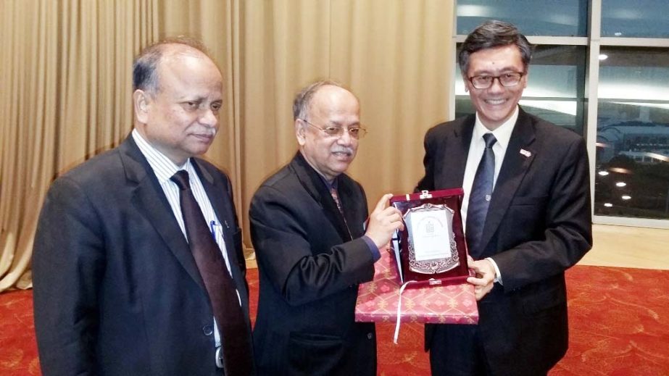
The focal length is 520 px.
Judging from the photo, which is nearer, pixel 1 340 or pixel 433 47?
pixel 1 340

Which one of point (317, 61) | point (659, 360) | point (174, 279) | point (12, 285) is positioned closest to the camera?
point (174, 279)

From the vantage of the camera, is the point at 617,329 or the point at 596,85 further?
the point at 596,85

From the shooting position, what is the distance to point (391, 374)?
2.73 m

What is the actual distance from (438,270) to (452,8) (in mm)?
3439

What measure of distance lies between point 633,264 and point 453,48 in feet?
7.78

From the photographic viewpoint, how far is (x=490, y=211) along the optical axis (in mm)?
1555

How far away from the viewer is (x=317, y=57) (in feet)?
14.7

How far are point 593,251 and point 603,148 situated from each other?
3.89 ft

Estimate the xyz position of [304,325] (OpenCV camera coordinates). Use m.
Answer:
(-0.09, 0.40, 1.50)

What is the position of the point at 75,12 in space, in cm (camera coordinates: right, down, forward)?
(-188, -127, 378)

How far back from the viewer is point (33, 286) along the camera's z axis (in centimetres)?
121

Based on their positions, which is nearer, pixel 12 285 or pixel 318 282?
pixel 318 282

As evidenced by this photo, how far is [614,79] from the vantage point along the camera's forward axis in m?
4.97

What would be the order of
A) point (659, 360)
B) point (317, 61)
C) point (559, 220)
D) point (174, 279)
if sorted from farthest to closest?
point (317, 61), point (659, 360), point (559, 220), point (174, 279)

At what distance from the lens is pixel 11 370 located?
2.69 meters

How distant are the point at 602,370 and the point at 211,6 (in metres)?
3.80

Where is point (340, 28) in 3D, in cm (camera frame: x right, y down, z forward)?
(5, -136, 443)

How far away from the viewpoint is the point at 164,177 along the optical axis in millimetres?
1359

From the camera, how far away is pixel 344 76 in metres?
4.48

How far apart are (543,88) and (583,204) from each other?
3.84 metres

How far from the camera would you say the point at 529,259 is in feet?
4.92

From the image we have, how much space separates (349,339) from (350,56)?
3.31 m
